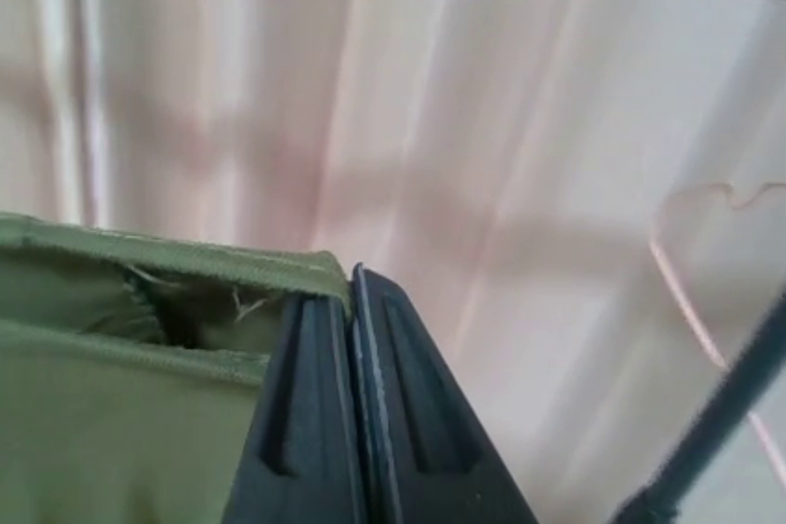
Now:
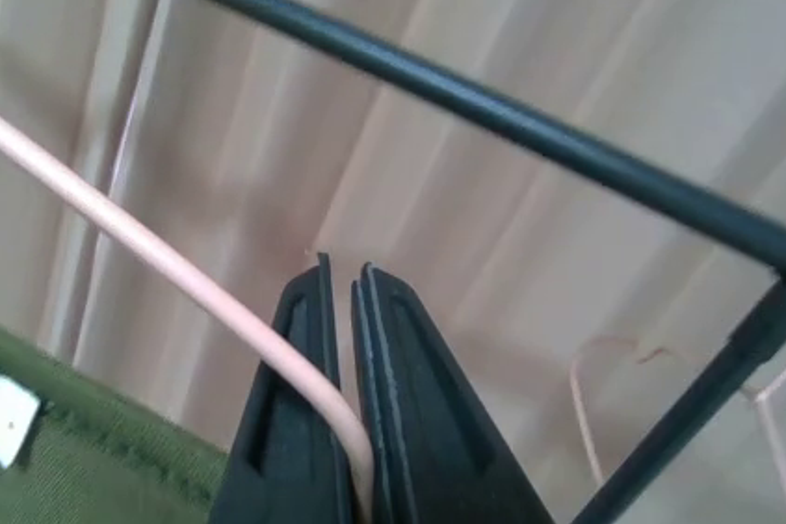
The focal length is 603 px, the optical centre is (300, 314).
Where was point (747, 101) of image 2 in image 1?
out of view
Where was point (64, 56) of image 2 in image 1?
[2, 26]
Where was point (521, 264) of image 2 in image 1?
[568, 125]
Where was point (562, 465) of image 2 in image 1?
[660, 343]
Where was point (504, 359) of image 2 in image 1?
[569, 241]
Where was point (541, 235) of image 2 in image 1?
[586, 83]
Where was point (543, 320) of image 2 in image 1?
[607, 185]
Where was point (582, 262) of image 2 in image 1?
[643, 104]
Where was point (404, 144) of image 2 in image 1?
[398, 16]
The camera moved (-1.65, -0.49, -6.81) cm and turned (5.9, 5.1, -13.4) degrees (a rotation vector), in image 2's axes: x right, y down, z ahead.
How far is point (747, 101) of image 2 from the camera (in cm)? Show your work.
In image 1: out of view, so can't triangulate
Estimated depth ~ 46.9 cm
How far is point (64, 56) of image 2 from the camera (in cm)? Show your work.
In image 1: (2, 26)
Lens distortion: small
Corrected for the turn = (2, 26) rotated by (-5.9, -5.1, 13.4) degrees = (18, 22)
Shift in x = 18 - 64 = -46 px
Pixels from centre = 18 - 300 = -282 px
Depth = (focal length * move right - pixels from centre * move ahead) / shift = (603 * (-1.65) - (-282) * (-6.81)) / (-46) = (-994.95 - 1920.42) / (-46) = -2915.37 / (-46) = 63.4 cm
